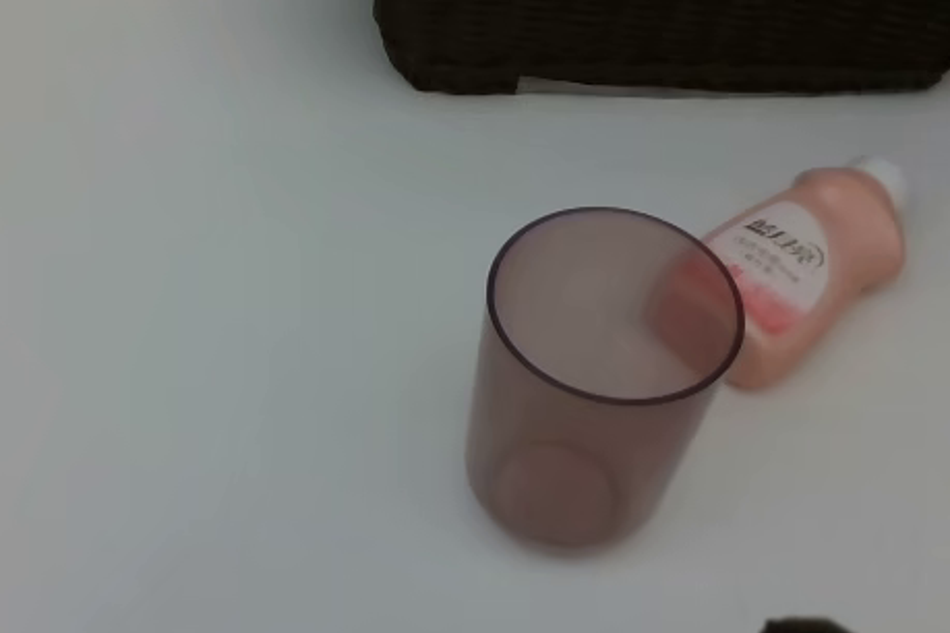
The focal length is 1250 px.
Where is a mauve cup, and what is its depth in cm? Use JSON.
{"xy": [603, 375], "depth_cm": 38.3}
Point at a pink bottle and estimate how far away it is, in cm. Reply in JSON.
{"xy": [802, 267], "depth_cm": 42.2}
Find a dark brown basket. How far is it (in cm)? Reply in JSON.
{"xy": [663, 3], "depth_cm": 47.9}
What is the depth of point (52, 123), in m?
0.511
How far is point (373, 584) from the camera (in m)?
0.385
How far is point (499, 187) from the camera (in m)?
0.493
